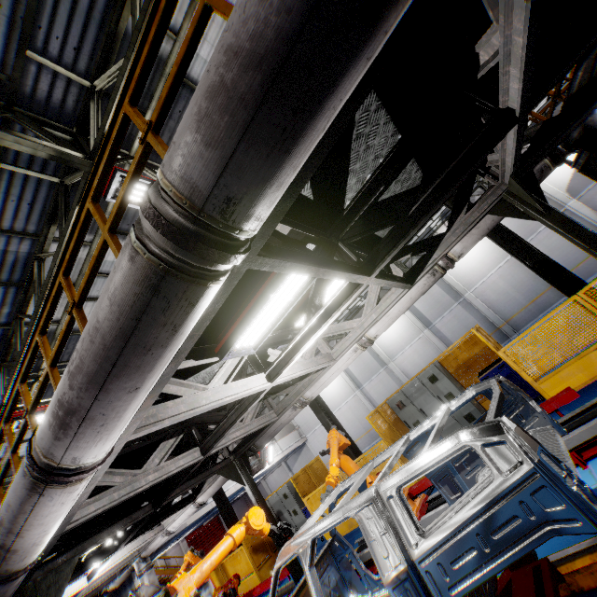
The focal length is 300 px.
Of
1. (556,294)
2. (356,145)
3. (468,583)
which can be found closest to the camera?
(468,583)

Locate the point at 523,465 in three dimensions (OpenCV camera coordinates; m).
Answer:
(1.43, 1.06, 1.89)

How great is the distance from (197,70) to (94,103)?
210 cm

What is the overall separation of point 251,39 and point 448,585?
10.8 ft

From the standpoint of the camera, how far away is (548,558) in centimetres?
298

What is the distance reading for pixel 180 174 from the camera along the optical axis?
3.74 ft

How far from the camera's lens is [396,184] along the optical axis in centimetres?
386

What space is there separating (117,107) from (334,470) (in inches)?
223

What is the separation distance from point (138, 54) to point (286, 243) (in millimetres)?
1988

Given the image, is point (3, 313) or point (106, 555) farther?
point (3, 313)

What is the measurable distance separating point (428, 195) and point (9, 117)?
6451 millimetres

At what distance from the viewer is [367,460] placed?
9094mm

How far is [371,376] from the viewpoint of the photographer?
84.8ft

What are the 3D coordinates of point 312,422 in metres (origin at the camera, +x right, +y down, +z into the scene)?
(1.32, 12.07, 29.16)

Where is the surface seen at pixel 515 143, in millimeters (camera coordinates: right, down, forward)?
(2214, -1585, 3047)

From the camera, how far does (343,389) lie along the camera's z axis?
2731 cm

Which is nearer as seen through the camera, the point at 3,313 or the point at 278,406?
the point at 278,406

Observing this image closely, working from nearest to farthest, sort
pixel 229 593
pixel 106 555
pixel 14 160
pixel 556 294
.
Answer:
1. pixel 14 160
2. pixel 106 555
3. pixel 229 593
4. pixel 556 294

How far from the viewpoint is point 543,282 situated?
19500 mm

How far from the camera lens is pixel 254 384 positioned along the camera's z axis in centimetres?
397

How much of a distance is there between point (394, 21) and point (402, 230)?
233 cm

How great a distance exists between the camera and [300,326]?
389 centimetres
